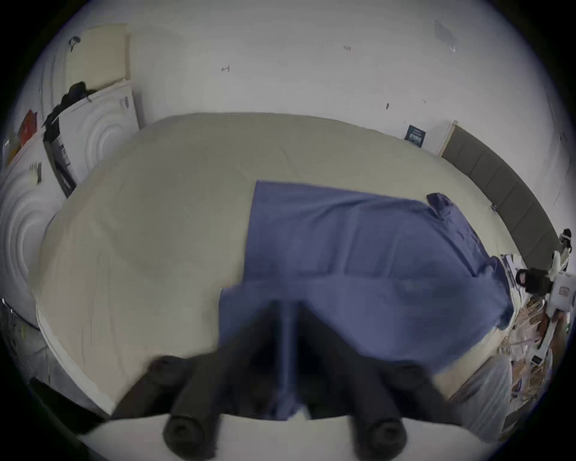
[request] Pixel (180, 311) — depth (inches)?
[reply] The depth is 6.3 inches.
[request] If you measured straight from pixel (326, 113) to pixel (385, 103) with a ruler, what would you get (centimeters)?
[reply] Just about 40.3 centimeters.
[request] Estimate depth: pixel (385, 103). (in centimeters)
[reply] That's 74.5 centimeters.
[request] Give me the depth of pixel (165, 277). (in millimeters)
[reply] 183 millimeters, roughly.
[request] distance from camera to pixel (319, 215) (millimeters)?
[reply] The camera is 263 millimeters from pixel (319, 215).
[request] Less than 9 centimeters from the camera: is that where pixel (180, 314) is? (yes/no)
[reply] no
